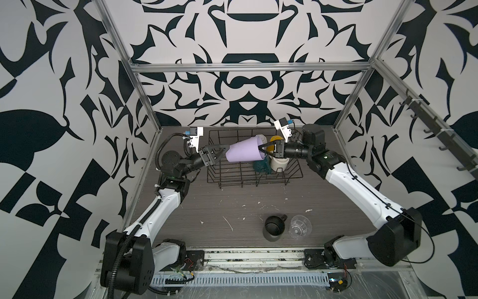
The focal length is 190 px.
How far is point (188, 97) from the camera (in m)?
1.122
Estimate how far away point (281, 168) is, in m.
0.946
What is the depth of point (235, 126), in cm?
125.4
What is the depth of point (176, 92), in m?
1.078
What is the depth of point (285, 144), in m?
0.649
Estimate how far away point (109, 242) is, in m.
0.411
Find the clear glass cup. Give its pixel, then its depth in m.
(300, 227), 0.832 m
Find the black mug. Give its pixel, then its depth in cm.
(274, 226), 83.5 cm
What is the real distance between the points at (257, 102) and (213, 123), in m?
0.332
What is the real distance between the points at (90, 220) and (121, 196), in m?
0.215
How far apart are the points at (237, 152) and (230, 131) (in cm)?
39.0
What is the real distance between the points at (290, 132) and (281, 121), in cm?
5.0
